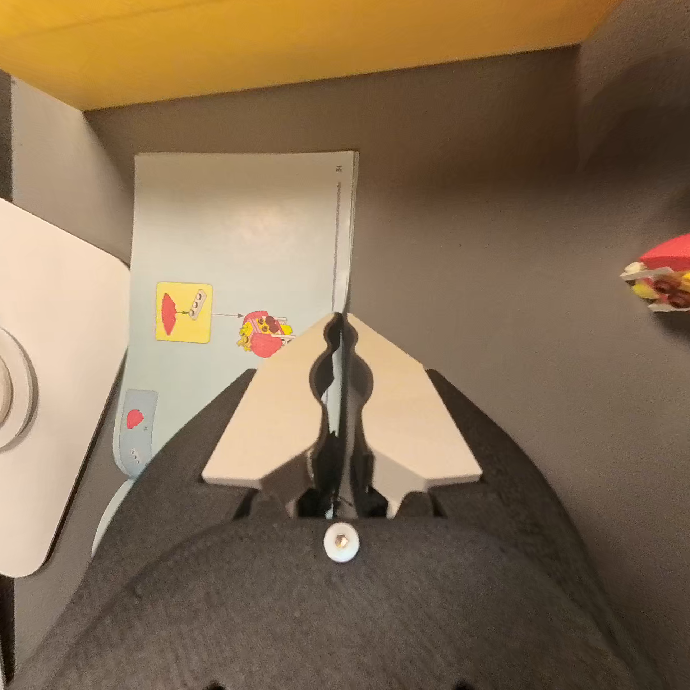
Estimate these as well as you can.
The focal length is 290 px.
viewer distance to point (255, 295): 16.0 cm
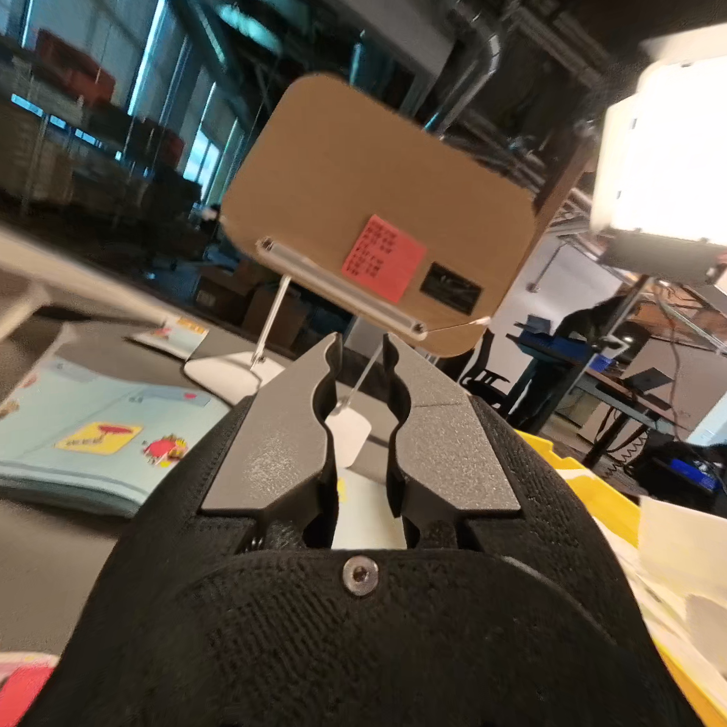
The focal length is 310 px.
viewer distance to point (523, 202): 37.9 cm
